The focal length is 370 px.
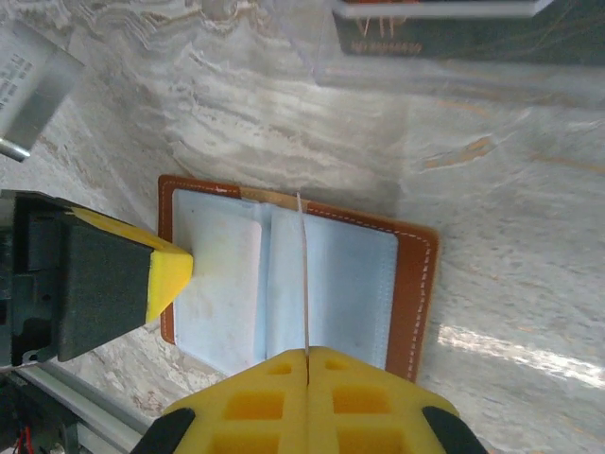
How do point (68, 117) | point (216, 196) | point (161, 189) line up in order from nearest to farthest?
point (216, 196)
point (161, 189)
point (68, 117)

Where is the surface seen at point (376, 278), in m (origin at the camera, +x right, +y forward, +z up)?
(0.029, 0.146, -0.020)

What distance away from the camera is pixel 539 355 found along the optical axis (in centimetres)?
13.0

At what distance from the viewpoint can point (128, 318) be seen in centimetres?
16.4

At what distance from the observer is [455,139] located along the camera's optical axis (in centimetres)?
13.1

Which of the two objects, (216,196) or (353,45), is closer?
(353,45)

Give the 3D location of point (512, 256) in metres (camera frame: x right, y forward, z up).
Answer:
(0.073, 0.128, -0.010)

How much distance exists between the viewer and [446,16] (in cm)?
12.5

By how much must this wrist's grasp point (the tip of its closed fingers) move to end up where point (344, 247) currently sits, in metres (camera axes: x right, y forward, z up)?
(0.016, 0.058, 0.027)

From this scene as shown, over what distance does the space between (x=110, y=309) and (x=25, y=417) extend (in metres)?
0.31

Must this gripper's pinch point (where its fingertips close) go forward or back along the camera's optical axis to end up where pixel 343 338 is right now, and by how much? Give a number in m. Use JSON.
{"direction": "forward", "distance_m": 0.065}

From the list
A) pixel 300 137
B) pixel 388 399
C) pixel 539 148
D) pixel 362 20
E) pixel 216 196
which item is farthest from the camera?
pixel 216 196

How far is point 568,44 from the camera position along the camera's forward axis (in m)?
0.11

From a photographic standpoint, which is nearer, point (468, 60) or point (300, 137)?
point (468, 60)

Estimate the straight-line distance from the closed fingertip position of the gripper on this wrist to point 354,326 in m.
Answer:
0.07

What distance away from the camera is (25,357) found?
0.15 metres

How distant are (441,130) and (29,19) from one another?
28.7cm

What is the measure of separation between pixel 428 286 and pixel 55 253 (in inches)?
5.79

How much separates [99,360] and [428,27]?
0.31m

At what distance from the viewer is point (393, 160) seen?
0.471 ft

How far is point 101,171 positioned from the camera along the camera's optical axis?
241mm

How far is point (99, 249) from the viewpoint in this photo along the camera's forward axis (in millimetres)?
150

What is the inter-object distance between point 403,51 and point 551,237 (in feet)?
0.27

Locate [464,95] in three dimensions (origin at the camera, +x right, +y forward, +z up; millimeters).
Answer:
(56, 127, 46)

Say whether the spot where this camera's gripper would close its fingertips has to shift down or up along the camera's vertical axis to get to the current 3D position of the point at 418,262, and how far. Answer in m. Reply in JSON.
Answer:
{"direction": "up", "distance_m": 0.022}
